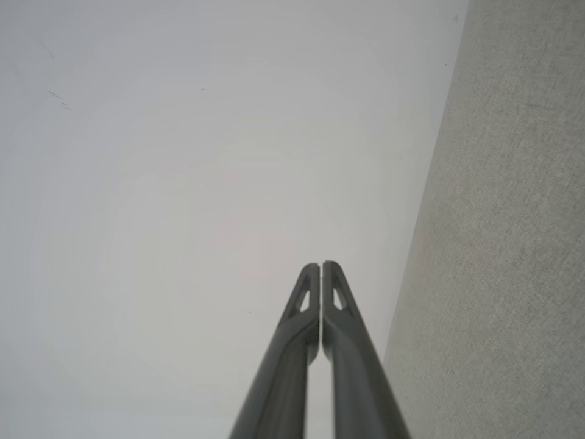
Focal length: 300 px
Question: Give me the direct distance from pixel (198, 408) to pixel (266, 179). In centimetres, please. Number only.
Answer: 73.6

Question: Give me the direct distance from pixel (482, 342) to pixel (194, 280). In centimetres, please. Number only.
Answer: 59.7

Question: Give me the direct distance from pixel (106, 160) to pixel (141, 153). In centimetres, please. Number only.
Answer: 6.7

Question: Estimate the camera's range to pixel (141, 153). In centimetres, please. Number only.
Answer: 57.3

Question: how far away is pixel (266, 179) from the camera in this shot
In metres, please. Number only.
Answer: 0.592

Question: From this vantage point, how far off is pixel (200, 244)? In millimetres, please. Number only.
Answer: 656

